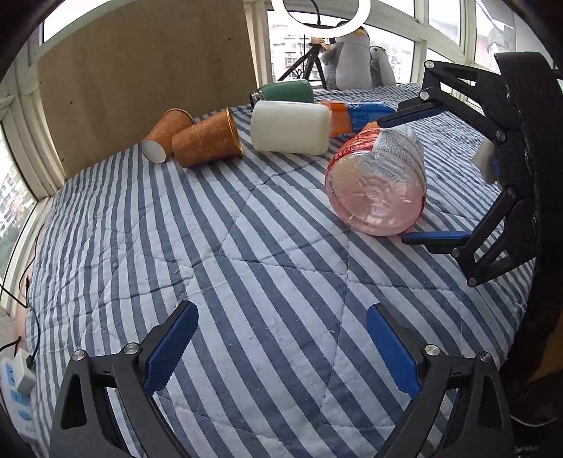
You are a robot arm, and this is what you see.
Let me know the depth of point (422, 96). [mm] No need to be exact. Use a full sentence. Relative to the camera, point (422, 96) sits at a depth of 106 millimetres.
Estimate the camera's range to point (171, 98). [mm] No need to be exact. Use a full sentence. Along the camera's viewing axis, point (171, 98) is 381 millimetres out.
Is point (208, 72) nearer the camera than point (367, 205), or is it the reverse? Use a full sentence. Between point (208, 72) and point (367, 205), the one that comes first in depth is point (367, 205).
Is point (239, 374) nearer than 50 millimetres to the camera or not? no
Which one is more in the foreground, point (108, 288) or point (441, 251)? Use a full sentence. Between point (108, 288) and point (441, 251), the lens is nearest to point (441, 251).
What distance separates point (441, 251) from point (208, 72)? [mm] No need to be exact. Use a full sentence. The vector from point (441, 251) to point (208, 72) has a length of 567 millimetres.
